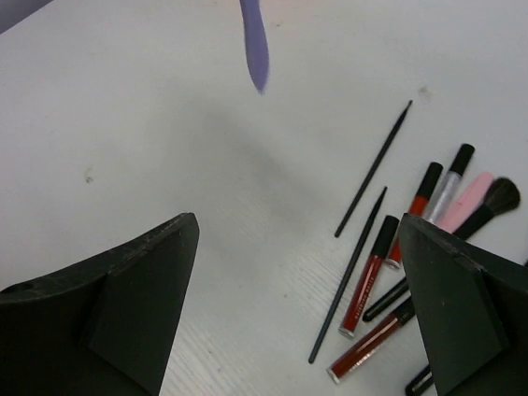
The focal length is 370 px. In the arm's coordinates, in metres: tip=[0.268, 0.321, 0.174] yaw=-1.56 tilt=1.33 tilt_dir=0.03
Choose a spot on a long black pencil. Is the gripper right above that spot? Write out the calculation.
Long black pencil: at (402, 118)
Going straight down, the gripper lands at: (315, 291)
Gap right in the picture ≈ 0.090 m
Gap up in the picture ≈ 0.163 m
Picture right, in the arm's axes = (cos(yaw), sin(yaw)) = (cos(-1.56), sin(-1.56)) = (0.011, -1.000)
Picture up, in the arm's axes = (-sin(yaw), cos(yaw)) = (1.000, 0.011)
Move = gap right × picture right + gap up × picture up = 0.090 × (0.011, -1.000) + 0.163 × (1.000, 0.011) = (0.164, -0.088) m
Goal = tip + move = (0.268, 0.321) + (0.164, -0.088) = (0.432, 0.233) m
Distance to move = √(0.164² + (-0.088)²) = 0.186 m
Lined up (within 0.02 m)? 0.186 ≥ 0.02, so no
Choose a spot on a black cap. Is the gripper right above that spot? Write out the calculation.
Black cap: at (465, 152)
Going straight down, the gripper lands at: (315, 291)
Gap right in the picture ≈ 0.140 m
Gap up in the picture ≈ 0.117 m
Picture right, in the arm's axes = (cos(yaw), sin(yaw)) = (cos(-1.56), sin(-1.56)) = (0.011, -1.000)
Picture up, in the arm's axes = (-sin(yaw), cos(yaw)) = (1.000, 0.011)
Move = gap right × picture right + gap up × picture up = 0.140 × (0.011, -1.000) + 0.117 × (1.000, 0.011) = (0.119, -0.139) m
Goal = tip + move = (0.268, 0.321) + (0.119, -0.139) = (0.387, 0.182) m
Distance to move = √(0.119² + (-0.139)²) = 0.183 m
Lined up (within 0.02 m)? 0.183 ≥ 0.02, so no
